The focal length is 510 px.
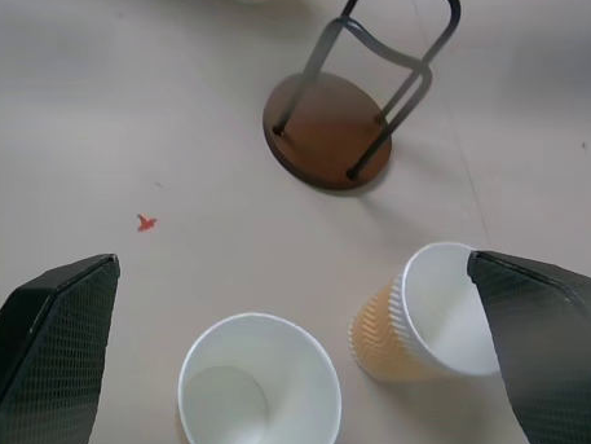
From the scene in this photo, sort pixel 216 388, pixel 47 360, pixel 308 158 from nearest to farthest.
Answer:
pixel 47 360, pixel 216 388, pixel 308 158

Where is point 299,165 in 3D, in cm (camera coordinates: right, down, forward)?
(0.2, -4.1, 37.5)

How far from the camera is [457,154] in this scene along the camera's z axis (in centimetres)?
44.9

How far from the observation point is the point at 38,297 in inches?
2.86

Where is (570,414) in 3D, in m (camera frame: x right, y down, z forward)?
(0.040, 0.028, 0.077)

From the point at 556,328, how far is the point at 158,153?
29.9 cm

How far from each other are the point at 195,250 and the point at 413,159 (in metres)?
0.201

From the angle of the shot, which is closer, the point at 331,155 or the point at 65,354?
the point at 65,354

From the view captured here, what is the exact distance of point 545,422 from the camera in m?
0.083

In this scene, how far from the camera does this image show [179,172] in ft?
1.121

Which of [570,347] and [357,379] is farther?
[357,379]

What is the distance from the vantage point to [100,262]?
3.64 inches

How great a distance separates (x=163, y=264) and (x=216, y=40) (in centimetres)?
19.6

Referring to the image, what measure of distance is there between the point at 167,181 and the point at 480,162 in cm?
27.3

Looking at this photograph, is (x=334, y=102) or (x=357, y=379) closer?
(x=357, y=379)

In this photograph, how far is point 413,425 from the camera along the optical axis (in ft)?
1.078

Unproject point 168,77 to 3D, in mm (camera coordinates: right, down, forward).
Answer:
(-94, -107, 372)

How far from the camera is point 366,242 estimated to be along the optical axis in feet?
1.229

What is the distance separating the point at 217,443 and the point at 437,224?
0.232 m

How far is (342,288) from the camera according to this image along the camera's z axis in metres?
0.351

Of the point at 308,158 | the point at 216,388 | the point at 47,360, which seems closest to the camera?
the point at 47,360

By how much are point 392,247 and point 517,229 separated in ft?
0.413

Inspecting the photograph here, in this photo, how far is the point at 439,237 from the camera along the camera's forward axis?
15.80 inches
